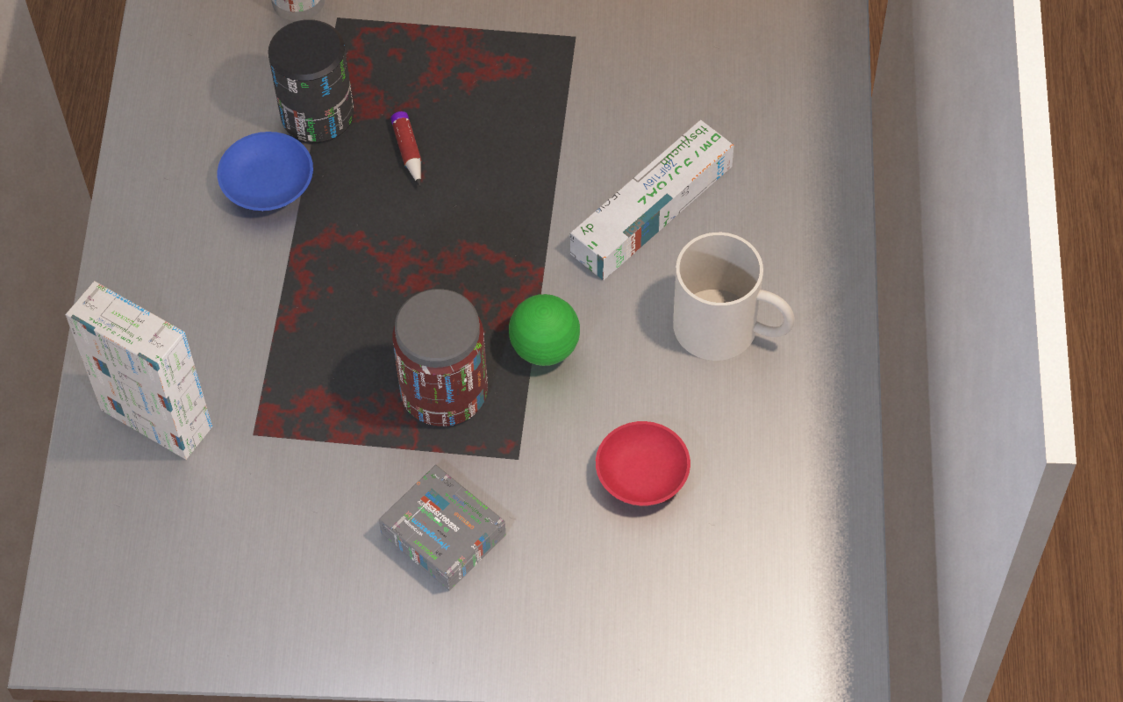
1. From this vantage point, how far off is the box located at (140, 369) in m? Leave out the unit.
2.04
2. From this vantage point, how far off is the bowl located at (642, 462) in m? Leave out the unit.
2.15
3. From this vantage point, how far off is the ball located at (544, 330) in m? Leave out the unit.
2.15
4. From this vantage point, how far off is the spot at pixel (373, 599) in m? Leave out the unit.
2.09
